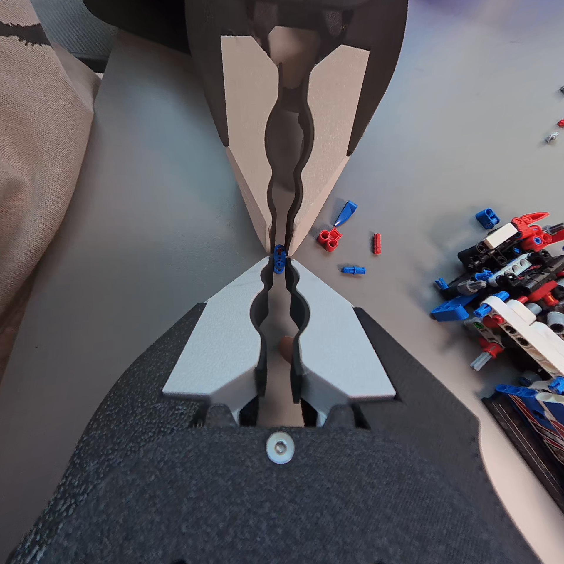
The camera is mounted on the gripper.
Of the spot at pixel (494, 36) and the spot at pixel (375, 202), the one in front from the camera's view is the spot at pixel (375, 202).
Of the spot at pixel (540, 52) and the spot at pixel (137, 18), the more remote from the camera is the spot at pixel (540, 52).
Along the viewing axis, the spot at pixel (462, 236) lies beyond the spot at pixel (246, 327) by 101 mm.
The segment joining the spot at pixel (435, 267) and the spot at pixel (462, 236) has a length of 37 mm.
